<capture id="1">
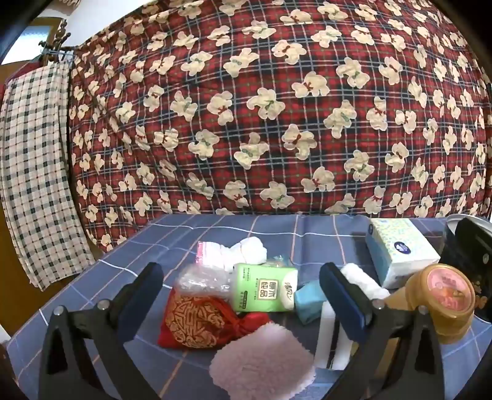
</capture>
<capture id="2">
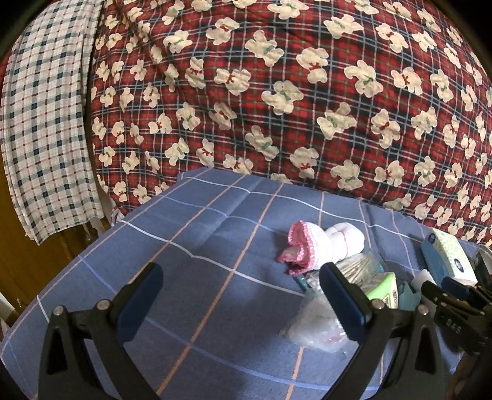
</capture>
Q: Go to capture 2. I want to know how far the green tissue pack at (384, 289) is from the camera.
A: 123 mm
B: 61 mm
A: A
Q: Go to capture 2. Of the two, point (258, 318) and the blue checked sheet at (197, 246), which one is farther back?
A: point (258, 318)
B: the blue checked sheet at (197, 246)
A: B
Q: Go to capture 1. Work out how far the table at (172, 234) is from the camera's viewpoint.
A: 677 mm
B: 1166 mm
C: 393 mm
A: C
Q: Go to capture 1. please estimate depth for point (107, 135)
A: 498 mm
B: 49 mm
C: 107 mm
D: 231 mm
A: A
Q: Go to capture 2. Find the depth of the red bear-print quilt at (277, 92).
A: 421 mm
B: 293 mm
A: B
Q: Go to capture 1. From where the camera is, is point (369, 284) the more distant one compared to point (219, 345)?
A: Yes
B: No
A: A
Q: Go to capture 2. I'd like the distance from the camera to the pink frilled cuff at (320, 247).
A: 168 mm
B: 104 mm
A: A
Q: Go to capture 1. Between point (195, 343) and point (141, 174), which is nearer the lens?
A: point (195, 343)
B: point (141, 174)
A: A
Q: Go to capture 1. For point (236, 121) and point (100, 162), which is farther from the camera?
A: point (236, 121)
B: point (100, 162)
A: B
